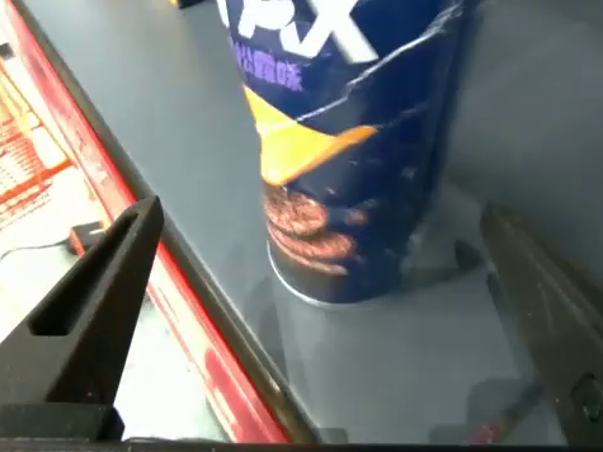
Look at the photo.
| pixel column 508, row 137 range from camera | 25.0 centimetres |
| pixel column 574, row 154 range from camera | 24.0 centimetres |
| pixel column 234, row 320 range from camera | 19.2 centimetres |
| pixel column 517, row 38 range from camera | 29.6 centimetres |
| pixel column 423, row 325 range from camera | 18.4 centimetres |
